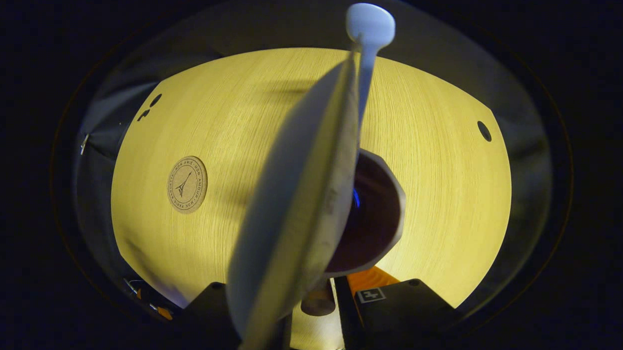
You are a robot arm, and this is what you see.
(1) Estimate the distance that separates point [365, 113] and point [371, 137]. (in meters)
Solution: 0.042 meters
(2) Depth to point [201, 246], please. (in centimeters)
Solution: 16.5 centimeters
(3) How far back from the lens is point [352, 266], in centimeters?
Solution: 7.4 centimeters
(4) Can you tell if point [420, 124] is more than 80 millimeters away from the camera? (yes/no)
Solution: Yes
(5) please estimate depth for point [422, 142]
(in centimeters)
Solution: 18.6 centimeters
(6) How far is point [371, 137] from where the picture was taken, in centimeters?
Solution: 18.9 centimeters
